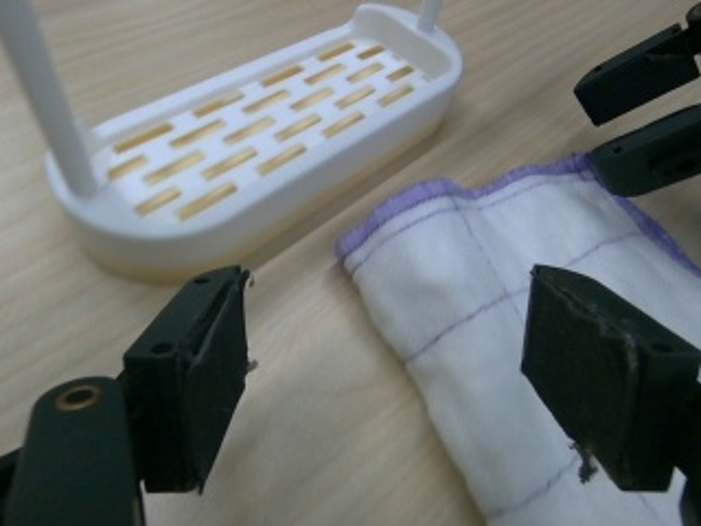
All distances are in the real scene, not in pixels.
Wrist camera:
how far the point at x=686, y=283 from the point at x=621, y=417 Approx. 0.133 m
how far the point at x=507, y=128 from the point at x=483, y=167 Approx. 0.033 m
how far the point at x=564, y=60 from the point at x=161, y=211 Approx. 0.233 m
